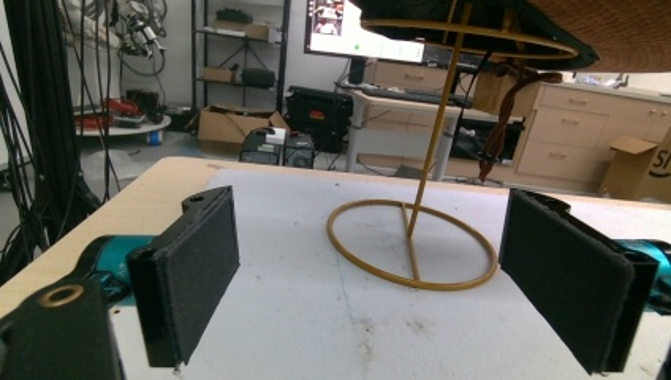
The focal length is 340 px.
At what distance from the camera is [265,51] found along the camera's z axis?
314.7 centimetres

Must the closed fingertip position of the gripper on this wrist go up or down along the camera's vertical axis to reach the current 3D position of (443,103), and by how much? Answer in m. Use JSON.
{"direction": "up", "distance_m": 0.080}

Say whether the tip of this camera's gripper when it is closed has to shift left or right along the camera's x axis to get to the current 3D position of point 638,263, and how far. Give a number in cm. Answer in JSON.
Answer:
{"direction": "right", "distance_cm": 4.4}

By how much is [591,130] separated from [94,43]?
3742mm

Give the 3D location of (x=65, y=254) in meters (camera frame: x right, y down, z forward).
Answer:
(-0.210, 0.050, 0.265)

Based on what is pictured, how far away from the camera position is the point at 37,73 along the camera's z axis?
0.898 meters

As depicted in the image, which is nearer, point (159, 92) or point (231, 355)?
point (231, 355)

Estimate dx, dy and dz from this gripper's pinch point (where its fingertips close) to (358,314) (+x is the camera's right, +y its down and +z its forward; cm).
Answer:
(0.5, 7.4, 11.2)

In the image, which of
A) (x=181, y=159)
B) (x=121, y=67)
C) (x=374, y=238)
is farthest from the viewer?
(x=121, y=67)

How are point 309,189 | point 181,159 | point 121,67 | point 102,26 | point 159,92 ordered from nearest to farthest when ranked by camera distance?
point 309,189 < point 181,159 < point 102,26 < point 121,67 < point 159,92

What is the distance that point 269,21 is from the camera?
298.8 cm

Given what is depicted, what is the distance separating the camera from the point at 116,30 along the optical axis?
235.8cm

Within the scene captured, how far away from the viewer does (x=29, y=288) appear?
8.88 inches

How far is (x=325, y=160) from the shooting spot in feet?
9.028

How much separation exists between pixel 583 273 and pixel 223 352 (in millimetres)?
176

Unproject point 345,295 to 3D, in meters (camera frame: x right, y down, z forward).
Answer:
(0.007, 0.074, 0.242)

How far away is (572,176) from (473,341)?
131.17 inches

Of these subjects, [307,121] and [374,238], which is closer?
[374,238]

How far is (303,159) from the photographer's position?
5.872 ft

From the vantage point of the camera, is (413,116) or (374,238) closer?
(374,238)

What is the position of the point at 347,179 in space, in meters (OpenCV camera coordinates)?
(0.016, -0.014, 0.471)

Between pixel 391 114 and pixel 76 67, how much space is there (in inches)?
87.77

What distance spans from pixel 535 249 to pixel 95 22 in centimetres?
280.3

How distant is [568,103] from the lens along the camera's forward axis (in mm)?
2727

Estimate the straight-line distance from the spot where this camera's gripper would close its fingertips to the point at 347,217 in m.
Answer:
0.248

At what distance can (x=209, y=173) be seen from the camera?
450 mm

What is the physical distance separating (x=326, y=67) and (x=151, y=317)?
324.6 centimetres
